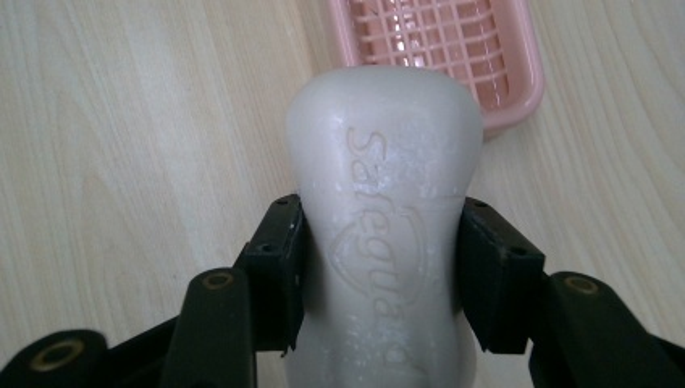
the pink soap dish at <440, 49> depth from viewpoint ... 6.7 inches
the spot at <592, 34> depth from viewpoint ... 7.4 inches
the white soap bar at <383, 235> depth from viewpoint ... 2.9 inches
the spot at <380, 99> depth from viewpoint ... 2.8 inches
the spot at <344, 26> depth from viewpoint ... 5.9 inches
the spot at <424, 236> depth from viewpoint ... 2.9 inches
